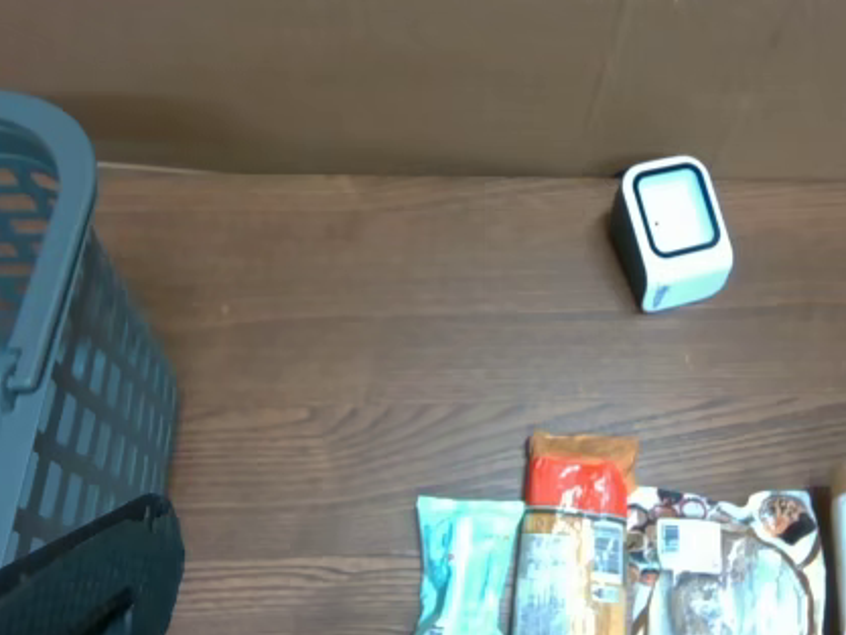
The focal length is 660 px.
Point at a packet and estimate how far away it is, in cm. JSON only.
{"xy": [569, 595], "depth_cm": 48.7}
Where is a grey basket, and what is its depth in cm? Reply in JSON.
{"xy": [19, 368], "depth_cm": 29.6}
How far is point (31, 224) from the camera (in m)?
0.43
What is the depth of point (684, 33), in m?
0.57
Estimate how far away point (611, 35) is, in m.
0.56
